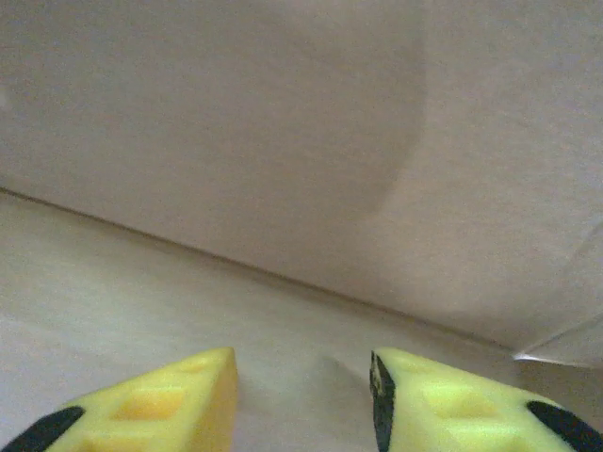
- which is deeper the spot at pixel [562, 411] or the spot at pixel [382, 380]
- The spot at pixel [382, 380]
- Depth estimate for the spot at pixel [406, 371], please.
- Around 0.076 m
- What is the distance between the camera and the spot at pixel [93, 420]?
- Around 0.061 m
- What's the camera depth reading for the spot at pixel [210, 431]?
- Around 0.072 m
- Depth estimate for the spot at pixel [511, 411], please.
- Around 0.062 m
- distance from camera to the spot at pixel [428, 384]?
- Around 0.071 m
